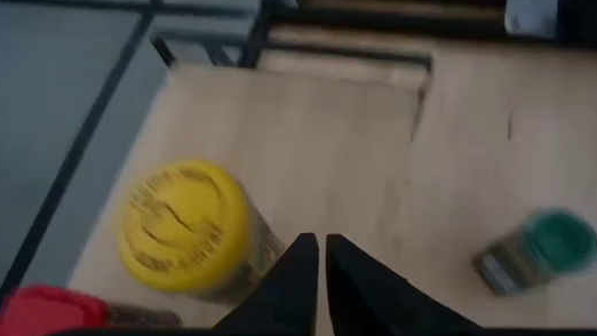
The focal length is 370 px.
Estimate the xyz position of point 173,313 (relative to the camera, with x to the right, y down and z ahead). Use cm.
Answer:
(-7.4, 8.6, 21.2)

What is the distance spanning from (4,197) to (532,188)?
5.680 feet

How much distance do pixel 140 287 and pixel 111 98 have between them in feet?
4.999

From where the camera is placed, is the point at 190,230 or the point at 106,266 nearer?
the point at 190,230

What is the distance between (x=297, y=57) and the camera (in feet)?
1.569

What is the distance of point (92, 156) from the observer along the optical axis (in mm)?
1419

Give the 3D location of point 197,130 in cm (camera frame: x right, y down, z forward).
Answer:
(-7.5, -2.7, 27.1)

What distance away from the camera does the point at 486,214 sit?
1.182 feet

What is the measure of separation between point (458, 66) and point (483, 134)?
91 millimetres

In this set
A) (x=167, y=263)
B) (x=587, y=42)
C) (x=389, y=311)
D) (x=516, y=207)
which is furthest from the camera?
(x=587, y=42)

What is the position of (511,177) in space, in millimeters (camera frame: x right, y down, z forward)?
(212, 10, 372)

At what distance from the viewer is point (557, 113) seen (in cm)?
39.4

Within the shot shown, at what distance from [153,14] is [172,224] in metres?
1.874

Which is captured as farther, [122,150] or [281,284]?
[122,150]

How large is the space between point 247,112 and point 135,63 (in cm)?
154.6

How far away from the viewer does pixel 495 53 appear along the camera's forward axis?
43.6 cm

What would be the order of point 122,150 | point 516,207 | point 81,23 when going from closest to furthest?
point 516,207 < point 122,150 < point 81,23

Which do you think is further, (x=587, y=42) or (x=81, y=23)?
(x=81, y=23)

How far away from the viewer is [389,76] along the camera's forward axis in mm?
446

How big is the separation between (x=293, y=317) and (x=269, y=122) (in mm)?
214

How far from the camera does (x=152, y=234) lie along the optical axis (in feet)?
0.401

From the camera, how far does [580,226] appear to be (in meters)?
0.243

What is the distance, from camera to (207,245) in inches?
4.64
